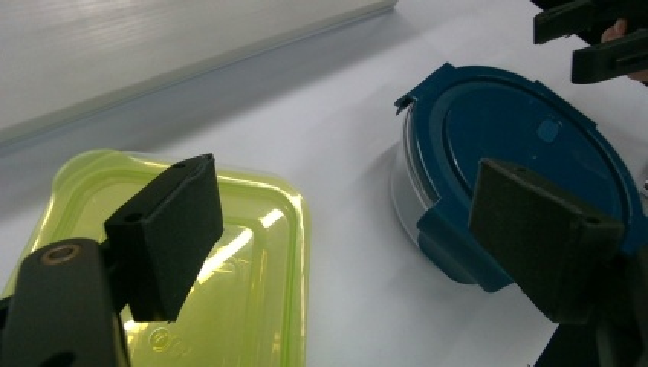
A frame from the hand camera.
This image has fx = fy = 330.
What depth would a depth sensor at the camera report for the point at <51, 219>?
About 13.4 cm.

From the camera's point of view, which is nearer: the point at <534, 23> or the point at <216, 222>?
The point at <216, 222>.

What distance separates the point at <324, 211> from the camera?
About 22.4 cm.

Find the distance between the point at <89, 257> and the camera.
About 6.5 cm.

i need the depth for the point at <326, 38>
About 31.0 cm.

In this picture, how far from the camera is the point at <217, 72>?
About 25.8 cm.

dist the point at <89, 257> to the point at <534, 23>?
About 34.2 cm.

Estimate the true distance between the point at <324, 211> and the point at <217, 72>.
About 13.9 cm.

